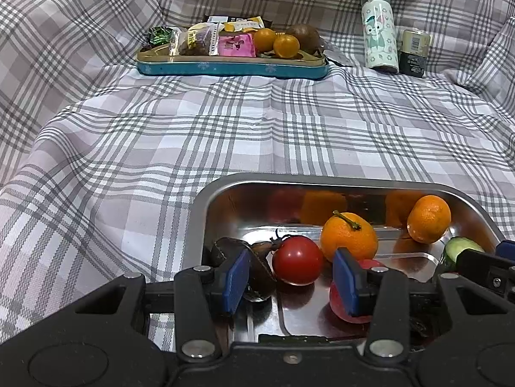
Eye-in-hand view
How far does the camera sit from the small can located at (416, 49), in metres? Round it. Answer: 0.55 metres
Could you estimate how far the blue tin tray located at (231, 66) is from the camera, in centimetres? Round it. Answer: 43 centimetres
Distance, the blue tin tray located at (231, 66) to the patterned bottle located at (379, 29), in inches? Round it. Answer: 12 inches
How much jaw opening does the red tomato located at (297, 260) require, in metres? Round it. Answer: 0.03 metres
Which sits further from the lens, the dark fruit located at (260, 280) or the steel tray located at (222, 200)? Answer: the steel tray
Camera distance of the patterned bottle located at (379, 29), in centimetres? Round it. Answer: 53 centimetres
